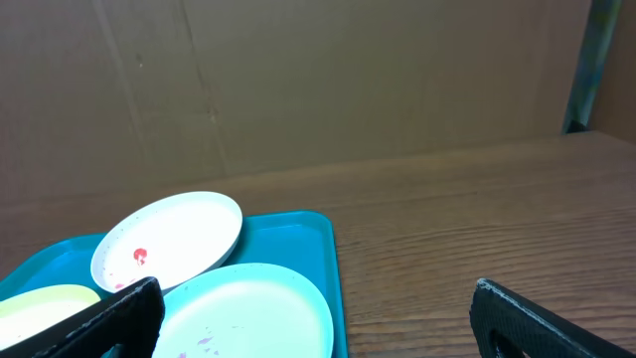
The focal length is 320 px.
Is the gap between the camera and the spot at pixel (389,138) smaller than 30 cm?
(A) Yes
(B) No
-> B
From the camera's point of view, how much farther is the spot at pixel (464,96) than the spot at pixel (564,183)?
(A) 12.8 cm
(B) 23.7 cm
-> A
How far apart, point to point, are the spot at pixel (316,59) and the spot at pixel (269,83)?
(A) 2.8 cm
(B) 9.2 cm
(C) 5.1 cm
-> B
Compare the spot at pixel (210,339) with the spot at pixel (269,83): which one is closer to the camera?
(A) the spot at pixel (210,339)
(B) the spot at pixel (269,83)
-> A
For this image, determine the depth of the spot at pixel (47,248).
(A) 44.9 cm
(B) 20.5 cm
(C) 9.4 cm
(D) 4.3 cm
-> A
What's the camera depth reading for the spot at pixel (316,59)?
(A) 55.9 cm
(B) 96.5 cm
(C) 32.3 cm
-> A
